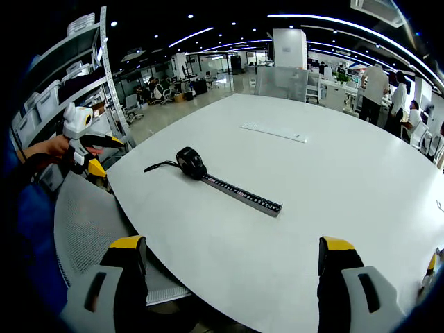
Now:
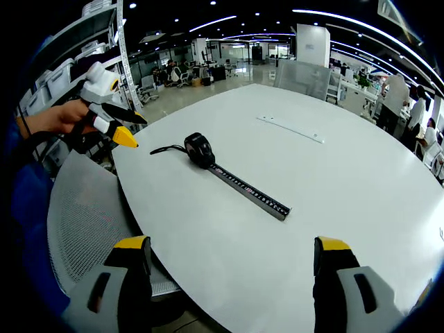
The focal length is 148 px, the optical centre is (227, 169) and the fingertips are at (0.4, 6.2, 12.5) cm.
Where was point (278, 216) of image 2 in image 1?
[271, 213]
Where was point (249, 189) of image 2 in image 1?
[241, 192]
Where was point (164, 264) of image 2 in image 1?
[170, 270]
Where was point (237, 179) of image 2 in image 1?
[229, 185]
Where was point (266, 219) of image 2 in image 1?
[260, 218]
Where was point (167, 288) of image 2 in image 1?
[175, 294]
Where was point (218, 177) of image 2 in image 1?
[211, 186]
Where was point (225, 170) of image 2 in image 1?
[217, 178]
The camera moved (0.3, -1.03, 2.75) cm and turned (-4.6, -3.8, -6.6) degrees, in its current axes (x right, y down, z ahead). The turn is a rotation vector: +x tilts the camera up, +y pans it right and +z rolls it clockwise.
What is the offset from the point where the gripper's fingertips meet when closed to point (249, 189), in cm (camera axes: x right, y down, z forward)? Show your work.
In image 1: (241, 192)
Lens distortion: small
Without the rotation = (241, 192) rotated by (4.6, 3.8, 6.6) degrees = (249, 182)
Parallax in y = 182 - 189 = -7 px, too small to triangulate
Depth by eye ≈ 32.4 cm
Right of the camera ≈ 5.0 cm
Down from the camera ≈ 4.3 cm
Offset = (right, down, depth) - fingertips = (5.0, 4.3, 32.4) - (0.4, 6.2, 12.5) = (4.6, -1.9, 19.9) cm
Between the fingers? no
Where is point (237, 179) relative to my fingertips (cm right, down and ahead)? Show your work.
In image 1: (229, 185)
Lens distortion: small
Without the rotation = (229, 185) rotated by (4.6, 3.8, 6.6) degrees = (238, 174)
Parallax in y = 174 - 179 = -5 px, too small to triangulate
Depth by eye ≈ 35.0 cm
Right of the camera ≈ 2.5 cm
Down from the camera ≈ 2.2 cm
Offset = (right, down, depth) - fingertips = (2.5, 2.2, 35.0) - (0.4, 6.2, 12.5) = (2.1, -4.0, 22.5) cm
Between the fingers? no
